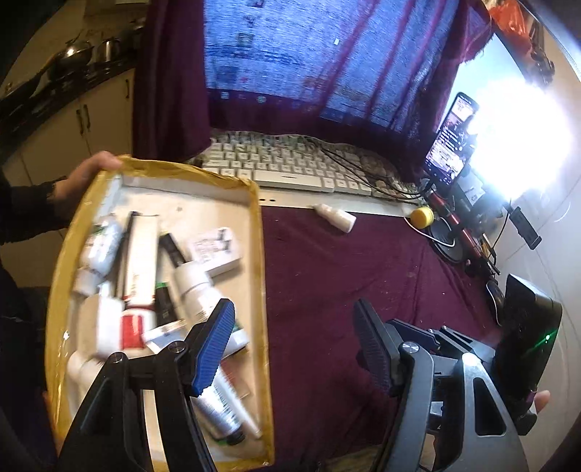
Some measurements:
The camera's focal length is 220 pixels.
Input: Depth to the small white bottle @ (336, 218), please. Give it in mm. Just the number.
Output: 310
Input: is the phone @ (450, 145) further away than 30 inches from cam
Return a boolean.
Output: False
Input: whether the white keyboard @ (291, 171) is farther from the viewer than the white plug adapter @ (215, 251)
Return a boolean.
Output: True
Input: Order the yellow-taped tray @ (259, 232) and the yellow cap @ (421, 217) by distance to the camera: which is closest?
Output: yellow-taped tray
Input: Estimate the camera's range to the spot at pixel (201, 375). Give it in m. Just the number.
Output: 0.065
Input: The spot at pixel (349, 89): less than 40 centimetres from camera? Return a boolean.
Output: True
